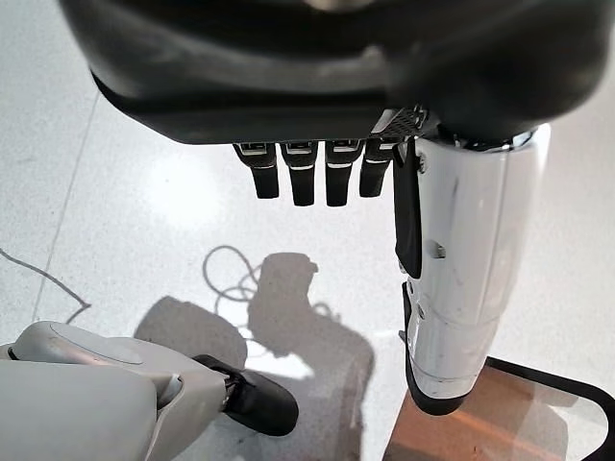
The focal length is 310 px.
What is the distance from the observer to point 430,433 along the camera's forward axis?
0.498 metres

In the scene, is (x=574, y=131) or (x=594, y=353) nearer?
(x=594, y=353)

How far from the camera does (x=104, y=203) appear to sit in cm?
55.6

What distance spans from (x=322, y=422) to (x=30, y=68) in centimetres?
88.2

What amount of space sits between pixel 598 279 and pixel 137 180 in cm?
93.2

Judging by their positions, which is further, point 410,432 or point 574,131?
point 574,131

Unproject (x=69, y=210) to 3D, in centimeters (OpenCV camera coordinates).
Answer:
(-43.3, -2.5, 54.2)

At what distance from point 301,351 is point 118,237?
1.208 feet

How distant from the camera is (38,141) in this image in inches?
22.90

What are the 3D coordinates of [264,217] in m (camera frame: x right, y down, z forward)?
(-0.102, -0.015, 0.596)

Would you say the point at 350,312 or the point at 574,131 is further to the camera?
the point at 574,131

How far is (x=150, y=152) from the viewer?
608 mm

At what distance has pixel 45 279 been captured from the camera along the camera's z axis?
1.629 feet

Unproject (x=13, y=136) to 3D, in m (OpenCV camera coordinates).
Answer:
(-0.568, -0.165, 0.578)

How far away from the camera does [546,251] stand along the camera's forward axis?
2.119 feet

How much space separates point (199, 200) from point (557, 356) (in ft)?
2.367

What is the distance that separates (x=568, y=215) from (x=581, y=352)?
28.5 cm

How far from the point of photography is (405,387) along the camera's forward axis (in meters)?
0.522

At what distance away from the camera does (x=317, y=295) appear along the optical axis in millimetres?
558

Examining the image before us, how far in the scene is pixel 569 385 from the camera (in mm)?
219

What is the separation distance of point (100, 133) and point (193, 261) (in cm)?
32.5
